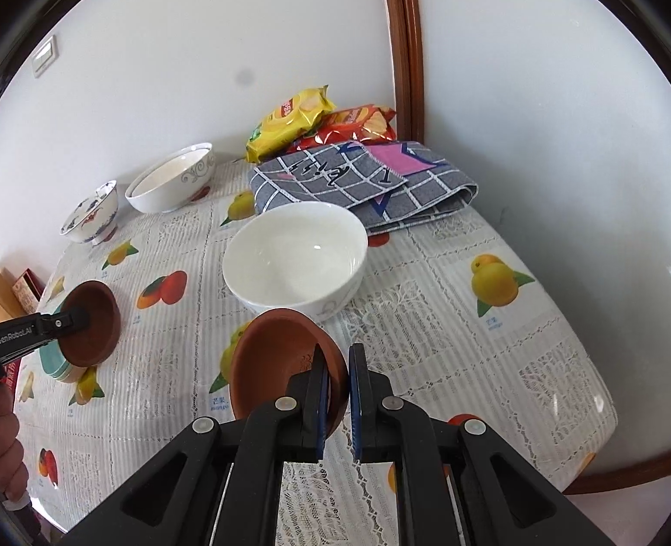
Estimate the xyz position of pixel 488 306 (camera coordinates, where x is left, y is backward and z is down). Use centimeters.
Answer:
(-14.1, -21.7, 2.9)

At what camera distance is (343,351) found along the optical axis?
20.9cm

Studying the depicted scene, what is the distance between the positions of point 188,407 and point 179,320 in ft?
0.33

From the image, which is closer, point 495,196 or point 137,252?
point 137,252

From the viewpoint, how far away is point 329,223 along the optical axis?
244mm

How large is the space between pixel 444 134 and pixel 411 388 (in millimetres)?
521

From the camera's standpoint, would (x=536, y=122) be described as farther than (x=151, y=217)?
No

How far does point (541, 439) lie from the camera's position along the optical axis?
0.422 feet

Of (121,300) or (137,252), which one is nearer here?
(121,300)

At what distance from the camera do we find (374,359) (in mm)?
200

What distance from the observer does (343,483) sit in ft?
0.46

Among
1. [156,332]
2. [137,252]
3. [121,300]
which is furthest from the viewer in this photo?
[137,252]

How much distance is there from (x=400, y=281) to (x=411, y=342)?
0.210 feet

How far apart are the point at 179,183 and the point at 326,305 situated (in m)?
0.34

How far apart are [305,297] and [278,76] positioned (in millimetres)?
492

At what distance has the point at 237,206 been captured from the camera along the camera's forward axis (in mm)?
370

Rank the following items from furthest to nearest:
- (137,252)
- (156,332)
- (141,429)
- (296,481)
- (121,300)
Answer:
(137,252) > (121,300) > (156,332) > (141,429) > (296,481)

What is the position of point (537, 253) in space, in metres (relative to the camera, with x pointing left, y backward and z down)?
(-0.326, -0.341, -0.035)

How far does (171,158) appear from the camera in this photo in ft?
1.52

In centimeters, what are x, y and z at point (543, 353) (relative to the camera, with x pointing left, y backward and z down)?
(-18.3, -17.5, 6.9)

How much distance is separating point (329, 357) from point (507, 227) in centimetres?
44.3

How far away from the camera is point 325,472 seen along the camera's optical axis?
0.15 metres

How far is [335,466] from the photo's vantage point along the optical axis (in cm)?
14.9
